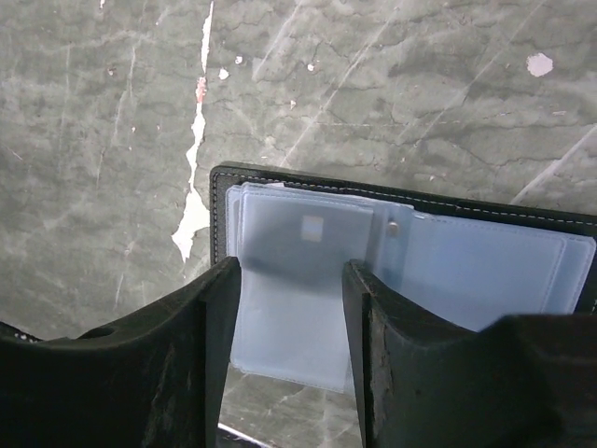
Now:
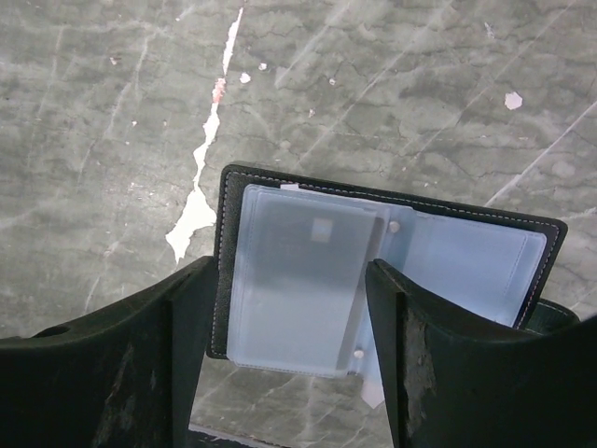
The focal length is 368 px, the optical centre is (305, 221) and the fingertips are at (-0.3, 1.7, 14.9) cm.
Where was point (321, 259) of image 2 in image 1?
[313, 263]
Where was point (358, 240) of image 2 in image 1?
[355, 239]
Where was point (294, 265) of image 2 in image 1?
[286, 269]
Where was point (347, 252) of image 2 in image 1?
[343, 252]
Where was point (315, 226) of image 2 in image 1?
[305, 225]
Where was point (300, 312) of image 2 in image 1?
[299, 319]
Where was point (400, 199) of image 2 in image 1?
[399, 196]
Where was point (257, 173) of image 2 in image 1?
[243, 173]
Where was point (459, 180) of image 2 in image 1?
[474, 171]
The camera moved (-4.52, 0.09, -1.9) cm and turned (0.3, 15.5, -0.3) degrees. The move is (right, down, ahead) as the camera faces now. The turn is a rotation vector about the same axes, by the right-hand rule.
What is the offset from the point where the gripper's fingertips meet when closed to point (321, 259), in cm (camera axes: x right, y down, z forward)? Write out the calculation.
Match in image 1: (313, 263)
Lens distortion: small
With the camera's turn undone = (313, 263) rotated by (-0.3, -15.5, 0.3) degrees = (211, 266)
Disparity in x = 211 - 321 = -110 px
Pixels from centre = 211 - 305 = -94 px
Depth = (focal length * move right - pixels from centre * move ahead) / disparity = (368 * (-4.52) - (-94) * (-1.9)) / (-110) = (-1663.36 - 178.6) / (-110) = -1841.96 / (-110) = 16.7 cm
Right of the camera = (x - centre x) * depth / focal length = (321 - 305) * 16.7 / 368 = 0.7 cm
Down from the camera = (y - centre y) * depth / focal length = (259 - 221) * 16.7 / 368 = 1.7 cm
From the fingertips = (right, down, depth) - fingertips = (0.7, 1.7, 16.7) - (-0.3, 1.7, 14.9) = (1.0, 0.0, 1.8) cm
Between the fingers? maybe
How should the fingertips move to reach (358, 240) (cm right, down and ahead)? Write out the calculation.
Match in image 1: (355, 239)
Lens distortion: small
With the camera's turn undone = (355, 239) rotated by (-0.3, -15.5, 0.3) degrees = (255, 241)
Disparity in x = 255 - 358 = -103 px
Pixels from centre = 255 - 305 = -50 px
Depth = (focal length * move right - pixels from centre * move ahead) / disparity = (368 * (-4.52) - (-50) * (-1.9)) / (-103) = (-1663.36 - 95) / (-103) = -1758.36 / (-103) = 17.1 cm
Right of the camera = (x - centre x) * depth / focal length = (358 - 305) * 17.1 / 368 = 2.5 cm
Down from the camera = (y - centre y) * depth / focal length = (240 - 221) * 17.1 / 368 = 0.9 cm
From the fingertips = (right, down, depth) - fingertips = (2.5, 0.9, 17.1) - (-0.3, 1.7, 14.9) = (2.8, -0.8, 2.2) cm
Between the fingers? no
